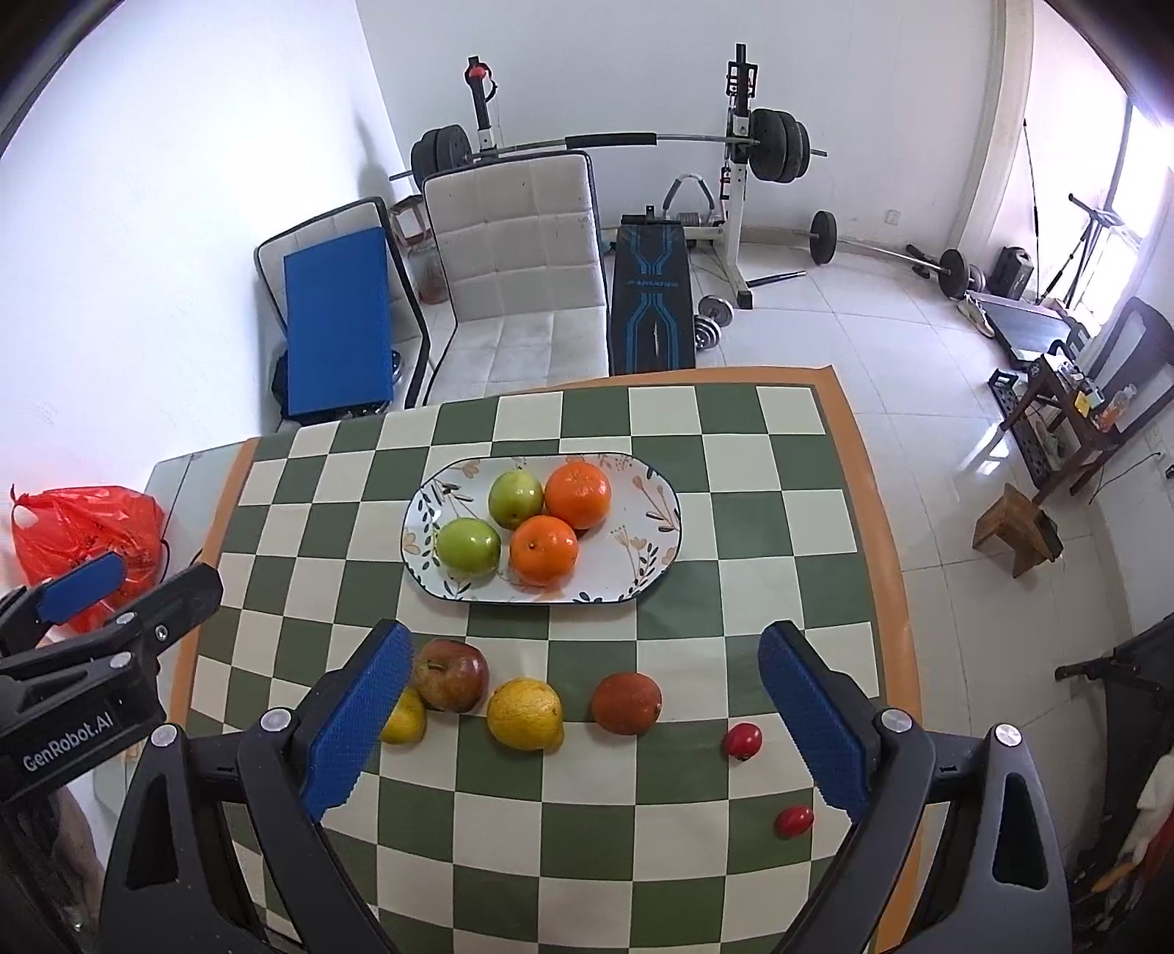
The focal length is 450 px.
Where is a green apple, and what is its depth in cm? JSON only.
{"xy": [515, 494], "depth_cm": 41.7}
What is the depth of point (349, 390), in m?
0.959
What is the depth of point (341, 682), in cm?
8.0
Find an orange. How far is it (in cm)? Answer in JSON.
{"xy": [577, 492], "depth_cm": 41.3}
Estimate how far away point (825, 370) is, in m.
0.531
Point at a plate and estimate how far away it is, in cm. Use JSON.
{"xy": [633, 544], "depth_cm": 43.2}
